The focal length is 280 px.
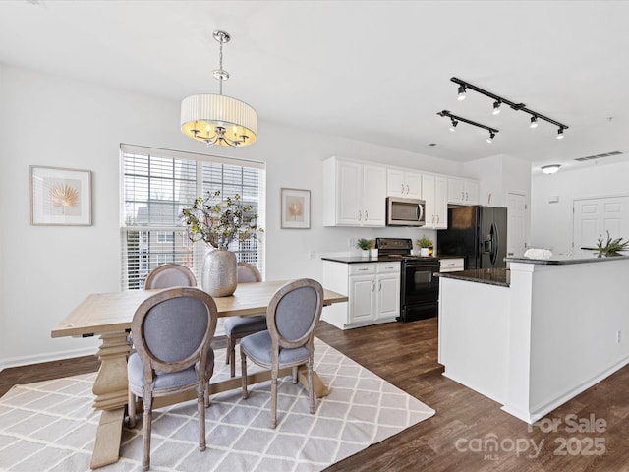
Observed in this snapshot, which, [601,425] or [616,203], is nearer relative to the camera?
[601,425]

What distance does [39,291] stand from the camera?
280cm

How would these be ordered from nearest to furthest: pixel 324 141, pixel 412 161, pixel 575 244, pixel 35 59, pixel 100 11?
1. pixel 100 11
2. pixel 35 59
3. pixel 324 141
4. pixel 412 161
5. pixel 575 244

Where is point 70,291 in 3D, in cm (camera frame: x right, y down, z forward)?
(-249, 57, 290)

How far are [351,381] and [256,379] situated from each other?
0.83 m

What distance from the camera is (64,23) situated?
206cm

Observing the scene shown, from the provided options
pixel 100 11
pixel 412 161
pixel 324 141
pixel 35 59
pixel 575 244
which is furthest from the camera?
pixel 575 244

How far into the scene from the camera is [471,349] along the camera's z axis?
2418 mm

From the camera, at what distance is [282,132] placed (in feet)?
13.1

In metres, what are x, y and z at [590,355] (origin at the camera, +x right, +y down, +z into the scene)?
(2.40, 1.04, 2.48)

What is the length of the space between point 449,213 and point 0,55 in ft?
19.8

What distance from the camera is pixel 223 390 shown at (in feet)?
7.18

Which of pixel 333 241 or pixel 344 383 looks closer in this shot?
pixel 344 383

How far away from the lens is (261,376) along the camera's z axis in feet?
7.64

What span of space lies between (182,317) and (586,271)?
3.12m

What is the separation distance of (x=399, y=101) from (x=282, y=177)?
1750 millimetres

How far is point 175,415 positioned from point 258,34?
9.27ft

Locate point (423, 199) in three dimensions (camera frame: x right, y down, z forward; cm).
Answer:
(184, -62, 482)

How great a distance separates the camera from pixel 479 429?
1.89 m

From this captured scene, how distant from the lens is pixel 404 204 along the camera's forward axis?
461cm

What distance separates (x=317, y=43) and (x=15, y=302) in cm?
363

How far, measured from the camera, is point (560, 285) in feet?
7.07

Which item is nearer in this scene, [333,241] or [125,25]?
[125,25]
